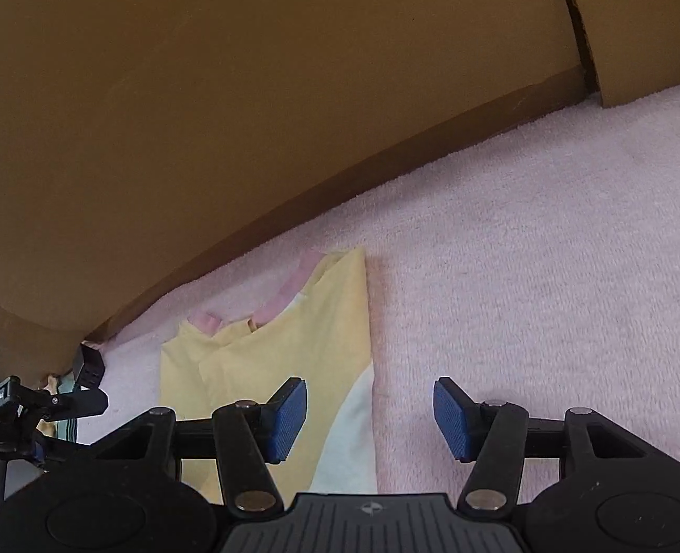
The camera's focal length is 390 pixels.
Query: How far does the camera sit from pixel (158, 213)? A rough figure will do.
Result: 271mm
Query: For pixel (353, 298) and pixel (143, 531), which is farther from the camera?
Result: Pixel (353, 298)
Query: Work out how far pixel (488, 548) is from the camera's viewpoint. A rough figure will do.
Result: 43mm
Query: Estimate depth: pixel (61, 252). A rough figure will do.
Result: 294mm
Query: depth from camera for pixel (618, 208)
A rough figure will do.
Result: 161mm
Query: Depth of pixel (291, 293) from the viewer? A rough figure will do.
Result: 267mm
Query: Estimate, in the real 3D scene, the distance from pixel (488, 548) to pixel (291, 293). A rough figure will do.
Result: 232mm
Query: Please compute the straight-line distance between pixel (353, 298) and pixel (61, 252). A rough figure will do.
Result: 278mm
